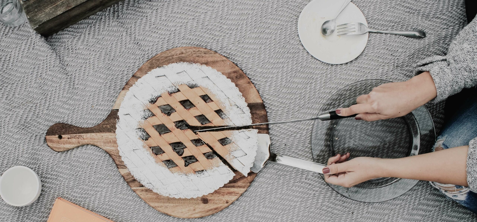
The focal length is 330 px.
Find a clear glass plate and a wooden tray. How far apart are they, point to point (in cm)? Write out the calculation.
Clear glass plate: pixel (371, 141), depth ~ 66.9 cm
Wooden tray: pixel (108, 134), depth ~ 69.0 cm
Offset in the image plane ~ 54.8 cm
Depth offset = 69.0 - 66.9 = 2.1 cm
Distance = sqrt(offset in the image plane**2 + depth offset**2) = sqrt(54.8**2 + 2.1**2) = 54.8 cm
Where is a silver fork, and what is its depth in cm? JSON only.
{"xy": [365, 29], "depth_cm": 67.4}
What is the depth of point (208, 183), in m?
0.661
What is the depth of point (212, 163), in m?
0.658
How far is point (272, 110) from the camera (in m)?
0.708
